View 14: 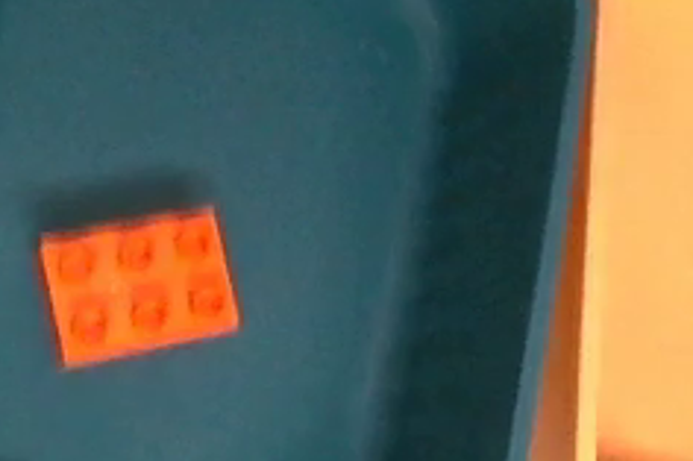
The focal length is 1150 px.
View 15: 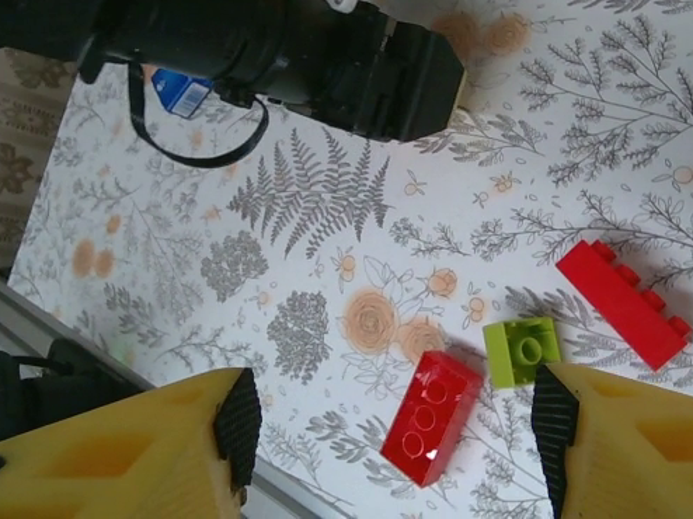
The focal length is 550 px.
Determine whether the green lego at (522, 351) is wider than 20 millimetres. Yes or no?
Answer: yes
